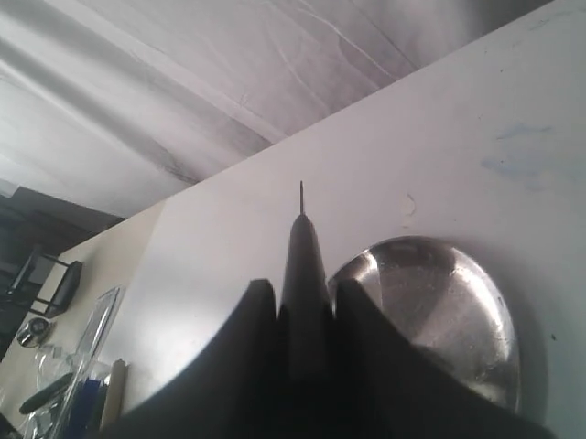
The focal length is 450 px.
The camera depth at the surface at (x=16, y=320) is 57.2in.
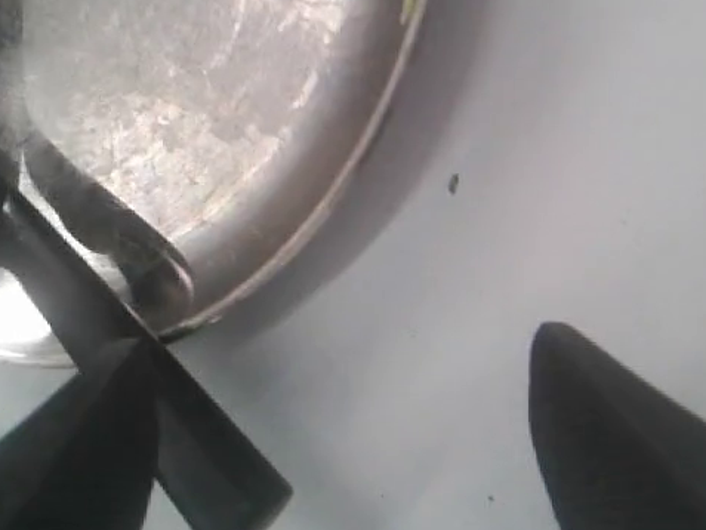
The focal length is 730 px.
The camera depth at the surface at (x=172, y=480) is 6.4in.
